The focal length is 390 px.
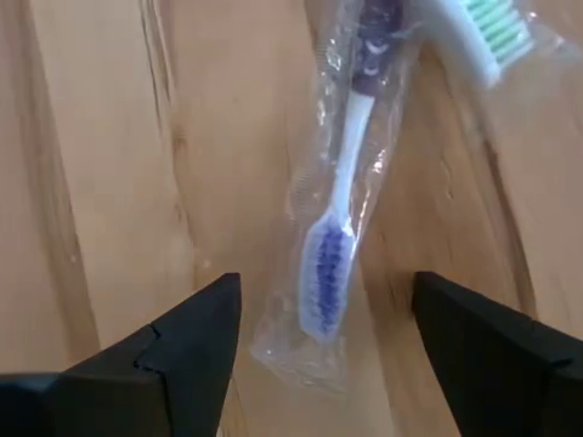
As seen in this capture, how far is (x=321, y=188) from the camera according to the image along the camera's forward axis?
0.106 m

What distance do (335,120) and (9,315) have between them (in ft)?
0.395

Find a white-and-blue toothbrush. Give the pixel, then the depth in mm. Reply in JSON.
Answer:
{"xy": [334, 219], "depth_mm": 101}

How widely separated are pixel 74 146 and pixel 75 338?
6.0cm

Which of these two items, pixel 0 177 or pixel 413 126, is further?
pixel 0 177

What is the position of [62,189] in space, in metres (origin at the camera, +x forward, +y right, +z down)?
(0.122, -0.071, -0.009)

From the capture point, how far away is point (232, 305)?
0.303 feet

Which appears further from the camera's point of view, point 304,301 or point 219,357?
point 304,301

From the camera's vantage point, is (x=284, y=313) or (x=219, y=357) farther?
(x=284, y=313)

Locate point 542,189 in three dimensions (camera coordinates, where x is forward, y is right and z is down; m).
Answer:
(0.096, 0.062, -0.007)

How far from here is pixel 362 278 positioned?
10.5cm

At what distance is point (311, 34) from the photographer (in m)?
0.105

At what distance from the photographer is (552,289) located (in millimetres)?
96

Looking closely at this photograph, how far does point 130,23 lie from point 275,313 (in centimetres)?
9.5

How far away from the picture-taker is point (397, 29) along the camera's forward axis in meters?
0.100

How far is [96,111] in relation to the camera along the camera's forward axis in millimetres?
118

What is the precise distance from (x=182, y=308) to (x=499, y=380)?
0.061 metres

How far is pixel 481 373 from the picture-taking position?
0.242 feet
